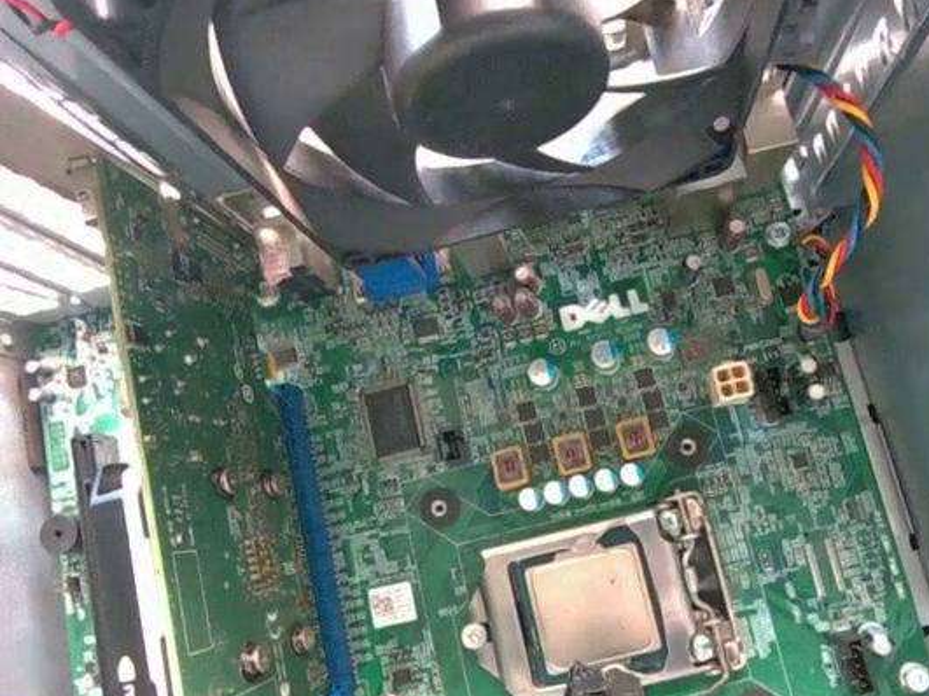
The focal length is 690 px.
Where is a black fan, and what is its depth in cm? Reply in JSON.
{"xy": [410, 118], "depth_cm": 11.3}
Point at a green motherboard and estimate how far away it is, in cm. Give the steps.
Location: (483, 424)
Edges: (57, 506), (858, 415)
Size in pixels = √((858 − 57)² + (506 − 415)²) = 806 px
Physical size ≈ 24.7 cm
Distance = focal length × physical size / size in pixels = 690 × 24.7 / 806 = 21.1 cm
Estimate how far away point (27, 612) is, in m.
0.204
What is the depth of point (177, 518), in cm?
14.4
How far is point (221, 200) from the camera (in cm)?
18.5
